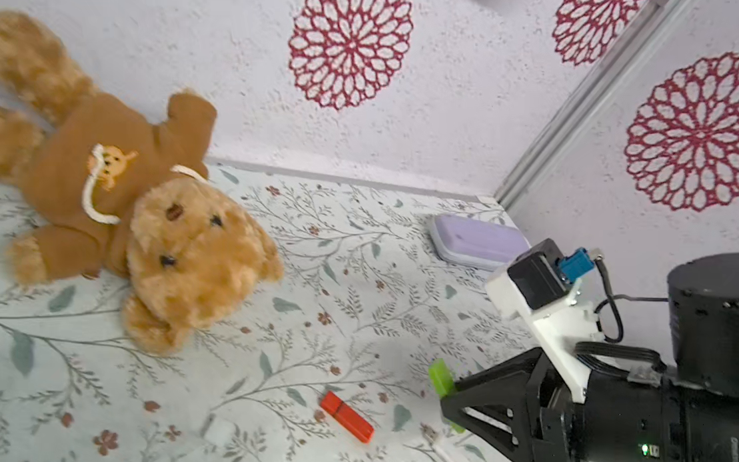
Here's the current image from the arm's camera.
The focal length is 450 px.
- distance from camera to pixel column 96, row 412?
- 12.2 inches.
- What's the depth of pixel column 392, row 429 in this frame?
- 16.4 inches.
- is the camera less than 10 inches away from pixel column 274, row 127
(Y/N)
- N.
